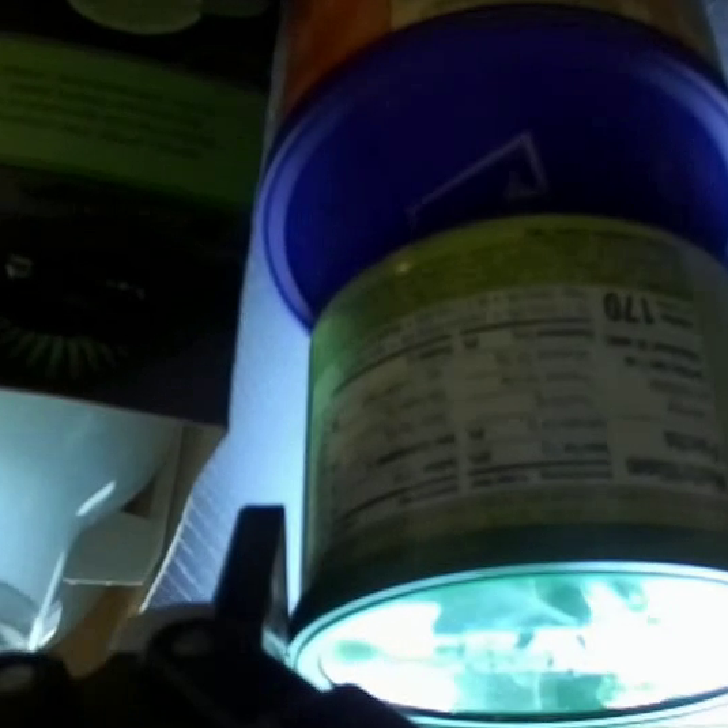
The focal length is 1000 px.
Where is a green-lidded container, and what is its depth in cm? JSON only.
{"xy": [539, 565], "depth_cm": 11.5}
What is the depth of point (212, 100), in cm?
17.6
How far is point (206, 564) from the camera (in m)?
0.41
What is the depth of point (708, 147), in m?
0.14
